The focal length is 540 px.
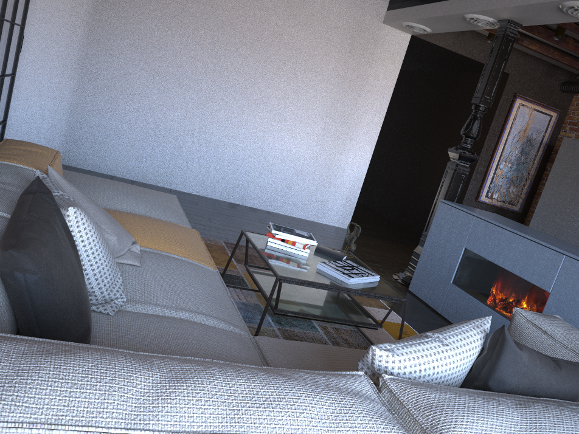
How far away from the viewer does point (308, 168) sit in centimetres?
635

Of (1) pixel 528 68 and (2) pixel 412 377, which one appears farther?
(1) pixel 528 68

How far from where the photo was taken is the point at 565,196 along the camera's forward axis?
243 inches

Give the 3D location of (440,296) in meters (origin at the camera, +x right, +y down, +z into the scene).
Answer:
(1.19, 0.63, 4.24)

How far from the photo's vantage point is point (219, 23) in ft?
18.5

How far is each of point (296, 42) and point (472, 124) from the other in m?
2.27

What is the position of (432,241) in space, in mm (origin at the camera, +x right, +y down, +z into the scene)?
(1188, 200, 4486)

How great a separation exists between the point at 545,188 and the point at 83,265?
20.0 ft

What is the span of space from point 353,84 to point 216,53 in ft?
5.30

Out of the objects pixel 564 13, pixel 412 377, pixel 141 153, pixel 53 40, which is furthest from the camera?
pixel 141 153

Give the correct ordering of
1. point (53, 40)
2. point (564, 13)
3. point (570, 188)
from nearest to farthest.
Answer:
point (564, 13), point (53, 40), point (570, 188)

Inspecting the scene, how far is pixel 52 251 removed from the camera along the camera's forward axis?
1.31 metres

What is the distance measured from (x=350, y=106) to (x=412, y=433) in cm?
552

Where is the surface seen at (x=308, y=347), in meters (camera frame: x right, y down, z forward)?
(0.07, 0.47, 1.94)

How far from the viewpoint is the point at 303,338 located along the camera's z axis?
2.95 meters

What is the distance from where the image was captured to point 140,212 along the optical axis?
312cm

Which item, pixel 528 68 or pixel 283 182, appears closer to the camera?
pixel 283 182

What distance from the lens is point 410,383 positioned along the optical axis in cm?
120

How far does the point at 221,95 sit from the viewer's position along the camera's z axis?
19.1ft

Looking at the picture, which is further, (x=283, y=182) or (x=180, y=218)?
(x=283, y=182)

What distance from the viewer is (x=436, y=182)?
7.77m

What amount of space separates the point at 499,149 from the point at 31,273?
267 inches

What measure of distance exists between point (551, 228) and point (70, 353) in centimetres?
633
